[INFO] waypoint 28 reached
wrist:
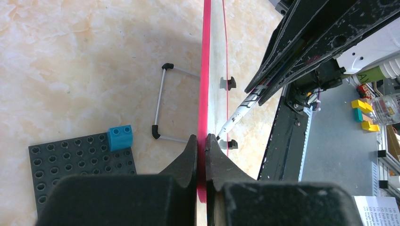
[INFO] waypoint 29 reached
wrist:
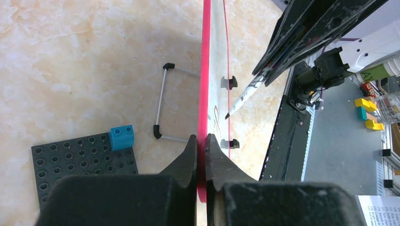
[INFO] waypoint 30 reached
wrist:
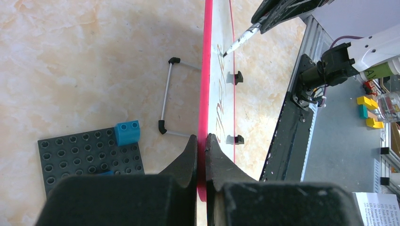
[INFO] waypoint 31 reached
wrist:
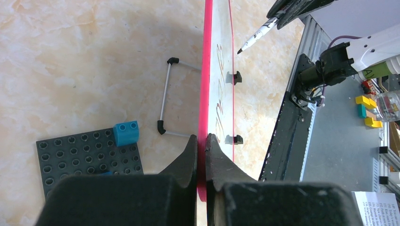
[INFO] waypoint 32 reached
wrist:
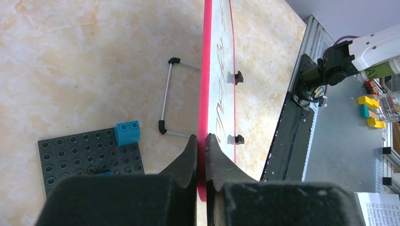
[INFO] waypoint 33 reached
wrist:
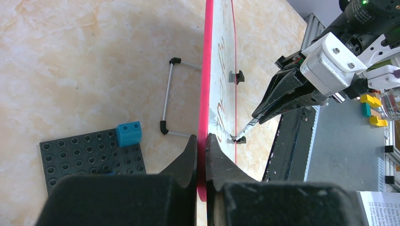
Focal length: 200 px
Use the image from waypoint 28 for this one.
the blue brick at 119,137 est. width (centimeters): 3.3
